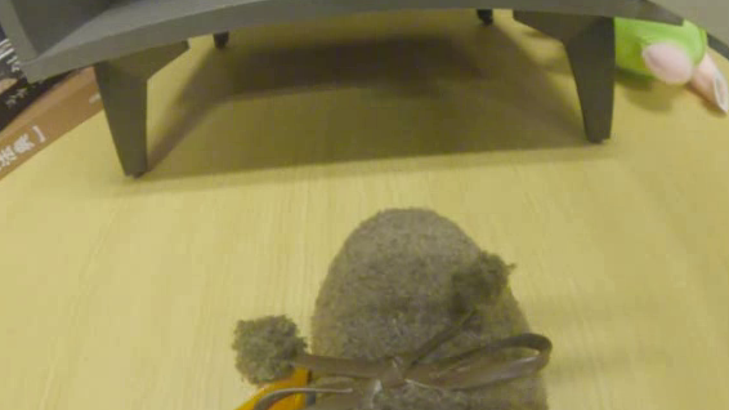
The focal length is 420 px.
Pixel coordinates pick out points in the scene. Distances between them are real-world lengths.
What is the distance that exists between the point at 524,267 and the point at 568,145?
0.140m

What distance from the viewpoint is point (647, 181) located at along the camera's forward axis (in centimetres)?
25.4

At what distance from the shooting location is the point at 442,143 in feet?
0.997

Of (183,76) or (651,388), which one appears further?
(183,76)

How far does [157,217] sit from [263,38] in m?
0.344

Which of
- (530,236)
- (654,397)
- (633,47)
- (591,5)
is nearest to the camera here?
(654,397)

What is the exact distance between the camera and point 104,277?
0.227m

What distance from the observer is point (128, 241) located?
25.0 centimetres

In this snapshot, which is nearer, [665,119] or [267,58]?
[665,119]

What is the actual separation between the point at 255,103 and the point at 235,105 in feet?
0.069

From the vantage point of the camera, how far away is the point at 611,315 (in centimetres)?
18.0

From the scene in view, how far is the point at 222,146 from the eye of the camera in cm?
32.3

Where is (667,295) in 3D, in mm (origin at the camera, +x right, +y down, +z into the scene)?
(167, 54, 182)

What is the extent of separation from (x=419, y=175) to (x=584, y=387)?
0.179 metres

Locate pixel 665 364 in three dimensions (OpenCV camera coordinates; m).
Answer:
(0.149, 0.086, 0.152)

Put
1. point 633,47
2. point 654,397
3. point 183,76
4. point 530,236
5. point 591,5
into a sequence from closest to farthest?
point 654,397 < point 591,5 < point 530,236 < point 633,47 < point 183,76

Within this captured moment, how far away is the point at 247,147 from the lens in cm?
31.7

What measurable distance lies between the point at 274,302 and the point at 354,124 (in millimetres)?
183

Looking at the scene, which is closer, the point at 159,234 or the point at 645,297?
the point at 645,297

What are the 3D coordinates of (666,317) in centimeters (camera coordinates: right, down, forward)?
(16.0, 6.5, 17.2)

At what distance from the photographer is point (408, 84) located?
37.4cm

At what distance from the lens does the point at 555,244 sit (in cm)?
22.1

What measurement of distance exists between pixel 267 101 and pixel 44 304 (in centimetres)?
27.0
